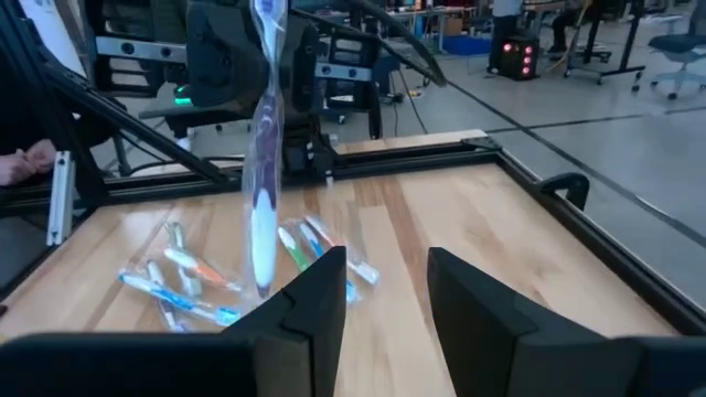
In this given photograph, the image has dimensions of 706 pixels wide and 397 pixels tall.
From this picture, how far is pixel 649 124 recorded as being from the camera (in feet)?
9.550

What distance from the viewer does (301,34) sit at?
22.4 cm

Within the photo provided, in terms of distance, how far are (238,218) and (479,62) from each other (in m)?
5.534

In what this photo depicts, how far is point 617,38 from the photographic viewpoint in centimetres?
443.3

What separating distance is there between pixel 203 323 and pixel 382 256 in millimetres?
220

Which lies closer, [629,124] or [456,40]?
[629,124]

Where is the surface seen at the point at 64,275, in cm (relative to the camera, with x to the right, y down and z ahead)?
(-38.2, 10.0, 46.9)

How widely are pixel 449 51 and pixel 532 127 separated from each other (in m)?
3.279

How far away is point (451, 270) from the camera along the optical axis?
0.087 m

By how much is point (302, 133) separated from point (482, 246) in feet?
1.145

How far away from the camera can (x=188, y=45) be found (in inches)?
8.12

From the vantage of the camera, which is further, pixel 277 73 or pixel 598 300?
pixel 598 300

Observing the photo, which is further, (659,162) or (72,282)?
(659,162)

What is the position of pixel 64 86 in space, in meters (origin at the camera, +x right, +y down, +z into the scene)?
(-0.431, -0.168, 0.530)

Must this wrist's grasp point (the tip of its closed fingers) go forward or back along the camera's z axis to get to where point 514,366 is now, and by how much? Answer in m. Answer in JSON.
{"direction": "back", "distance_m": 0.050}

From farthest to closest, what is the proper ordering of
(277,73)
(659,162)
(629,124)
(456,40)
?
(456,40) > (629,124) > (659,162) > (277,73)

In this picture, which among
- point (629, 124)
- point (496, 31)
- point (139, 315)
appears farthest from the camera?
point (496, 31)

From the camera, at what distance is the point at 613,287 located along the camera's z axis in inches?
15.08

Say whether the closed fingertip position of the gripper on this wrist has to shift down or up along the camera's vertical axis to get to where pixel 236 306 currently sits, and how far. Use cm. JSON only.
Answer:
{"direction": "down", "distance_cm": 10.1}

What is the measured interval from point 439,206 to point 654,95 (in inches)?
166.07

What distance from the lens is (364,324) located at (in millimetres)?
366

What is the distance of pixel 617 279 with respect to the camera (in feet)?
1.287

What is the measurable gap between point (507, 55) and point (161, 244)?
4862mm

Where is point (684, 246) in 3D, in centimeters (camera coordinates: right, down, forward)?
(153.2, 21.8, 164.6)

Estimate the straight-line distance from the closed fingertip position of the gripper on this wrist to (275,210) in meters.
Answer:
0.107

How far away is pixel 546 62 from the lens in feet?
15.032

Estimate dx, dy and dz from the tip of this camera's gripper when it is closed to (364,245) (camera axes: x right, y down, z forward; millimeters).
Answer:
(5, 43, 373)
